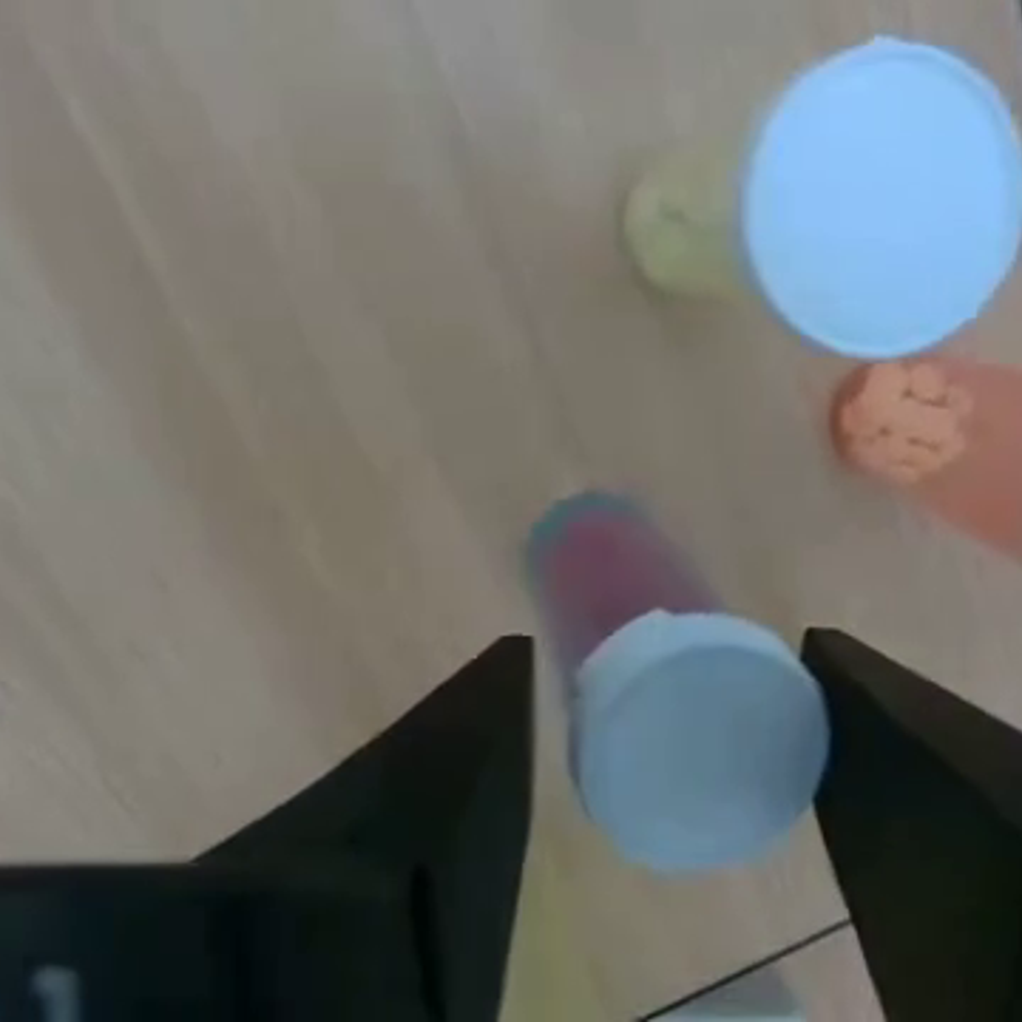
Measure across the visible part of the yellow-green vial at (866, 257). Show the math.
Physical size ≈ 2.6 cm
Edges: (770, 102), (924, 350)
Apparent size = √((924 - 770)² + (350 - 102)²) = 292 px
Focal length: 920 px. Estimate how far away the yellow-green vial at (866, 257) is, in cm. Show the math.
Distance from the camera = focal length · physical size / apparent size = 920 · 2.6 / 292 = 8.2 cm
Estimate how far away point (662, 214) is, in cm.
12.8
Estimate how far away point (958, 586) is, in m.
0.16
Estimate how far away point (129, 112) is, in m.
0.12
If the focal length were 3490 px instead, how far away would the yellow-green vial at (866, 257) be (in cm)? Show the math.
Distance from the camera = focal length · physical size / apparent size = 3490 · 2.6 / 292 = 31.1 cm
